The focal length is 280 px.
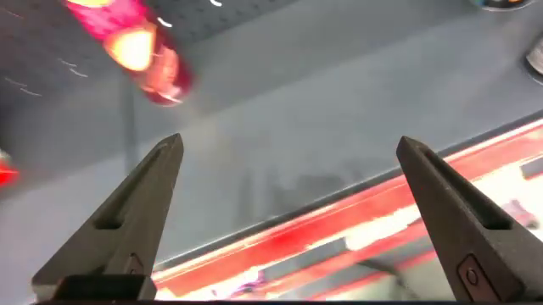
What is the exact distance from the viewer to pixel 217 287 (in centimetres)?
26.4

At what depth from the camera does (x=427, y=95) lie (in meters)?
0.28

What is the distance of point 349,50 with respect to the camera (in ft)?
1.10

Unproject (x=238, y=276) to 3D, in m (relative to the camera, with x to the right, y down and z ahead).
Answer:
(-0.031, 0.110, 0.259)

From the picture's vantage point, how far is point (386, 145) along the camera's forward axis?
10.43 inches

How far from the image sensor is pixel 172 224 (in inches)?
10.73

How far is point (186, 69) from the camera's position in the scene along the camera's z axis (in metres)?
0.34

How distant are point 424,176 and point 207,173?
0.740 feet

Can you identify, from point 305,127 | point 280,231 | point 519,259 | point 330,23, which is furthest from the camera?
point 330,23

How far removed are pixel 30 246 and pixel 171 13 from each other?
1.048 feet

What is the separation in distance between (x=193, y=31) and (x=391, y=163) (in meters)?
0.32

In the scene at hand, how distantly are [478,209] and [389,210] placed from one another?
16.7 centimetres

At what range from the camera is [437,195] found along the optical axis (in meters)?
0.10

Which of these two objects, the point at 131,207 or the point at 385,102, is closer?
the point at 131,207

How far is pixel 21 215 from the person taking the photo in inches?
12.68

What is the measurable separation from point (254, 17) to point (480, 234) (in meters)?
0.40

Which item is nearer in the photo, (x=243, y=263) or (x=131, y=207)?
(x=131, y=207)

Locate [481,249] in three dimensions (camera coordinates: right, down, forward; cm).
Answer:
(5.8, 2.5, 7.7)

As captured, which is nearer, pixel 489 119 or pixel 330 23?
pixel 489 119

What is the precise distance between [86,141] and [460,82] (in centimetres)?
44.2

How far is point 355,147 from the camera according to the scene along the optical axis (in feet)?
0.89

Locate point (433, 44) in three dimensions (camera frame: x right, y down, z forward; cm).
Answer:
(18.3, -12.9, 31.3)

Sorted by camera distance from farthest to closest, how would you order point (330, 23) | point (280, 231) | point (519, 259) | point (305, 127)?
point (330, 23), point (305, 127), point (280, 231), point (519, 259)
